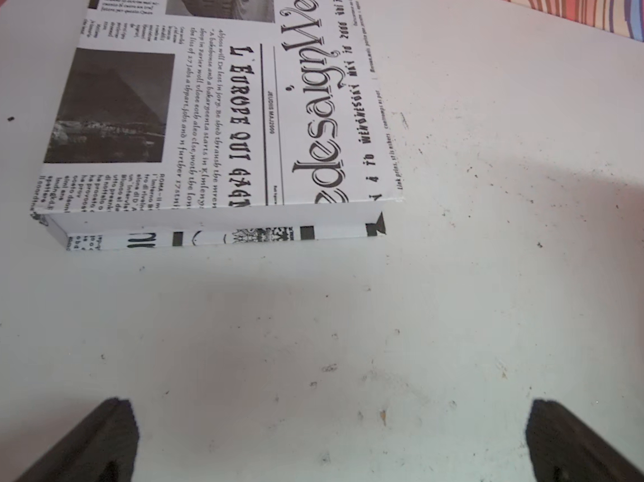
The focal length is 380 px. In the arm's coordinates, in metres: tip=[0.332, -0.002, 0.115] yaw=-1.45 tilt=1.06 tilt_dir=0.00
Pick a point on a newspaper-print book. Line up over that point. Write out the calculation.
Newspaper-print book: at (219, 74)
Going straight down, the gripper lands at: (308, 446)
Offset right in the image ≈ -0.070 m
Offset up in the image ≈ 0.180 m
Image right, in the arm's axes = (cos(yaw), sin(yaw)) = (cos(-1.45), sin(-1.45)) = (0.121, -0.993)
Image up, in the arm's axes = (-sin(yaw), cos(yaw)) = (0.993, 0.121)
Move = offset right × image right + offset up × image up = -0.070 × (0.121, -0.993) + 0.180 × (0.993, 0.121) = (0.170, 0.091) m
Target = tip + move = (0.332, -0.002) + (0.170, 0.091) = (0.502, 0.089) m
Distance to move = √(0.170² + 0.091²) = 0.193 m
Lined up to begin with (within 0.02 m)? 0.193 ≥ 0.02, so no
